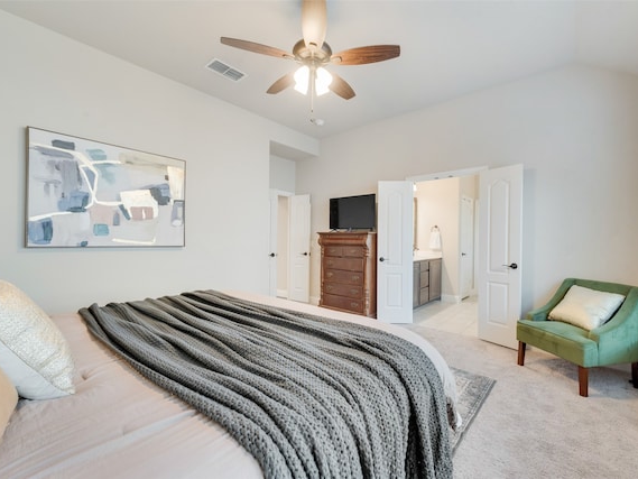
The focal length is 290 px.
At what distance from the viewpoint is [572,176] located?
9.21ft

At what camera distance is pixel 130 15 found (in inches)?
94.8

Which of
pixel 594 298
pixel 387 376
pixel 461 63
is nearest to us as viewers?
pixel 387 376

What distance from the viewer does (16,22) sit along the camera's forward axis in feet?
7.97

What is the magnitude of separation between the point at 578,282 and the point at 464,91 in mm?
2446

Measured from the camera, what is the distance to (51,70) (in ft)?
8.46

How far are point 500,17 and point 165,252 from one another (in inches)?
150

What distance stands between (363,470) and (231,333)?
31.9 inches

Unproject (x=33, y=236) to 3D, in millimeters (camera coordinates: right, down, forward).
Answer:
(-2351, -27, 2465)

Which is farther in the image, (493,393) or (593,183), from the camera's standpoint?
(593,183)

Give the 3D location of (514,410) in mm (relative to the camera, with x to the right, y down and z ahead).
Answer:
(1357, 1184, 1930)

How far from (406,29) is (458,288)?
437 centimetres

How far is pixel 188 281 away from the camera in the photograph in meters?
3.45

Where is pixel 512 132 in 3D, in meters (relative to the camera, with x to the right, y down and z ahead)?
(2.22, -1.21, 3.18)

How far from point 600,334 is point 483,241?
4.57ft

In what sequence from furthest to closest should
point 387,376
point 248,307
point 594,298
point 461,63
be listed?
point 461,63
point 594,298
point 248,307
point 387,376

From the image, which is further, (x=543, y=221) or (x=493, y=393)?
(x=543, y=221)

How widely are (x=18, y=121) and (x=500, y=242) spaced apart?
182 inches

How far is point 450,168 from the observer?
144 inches

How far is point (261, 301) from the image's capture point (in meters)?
2.15

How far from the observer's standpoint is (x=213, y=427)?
0.77m

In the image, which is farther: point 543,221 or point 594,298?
point 543,221

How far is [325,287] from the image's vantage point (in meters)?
4.60
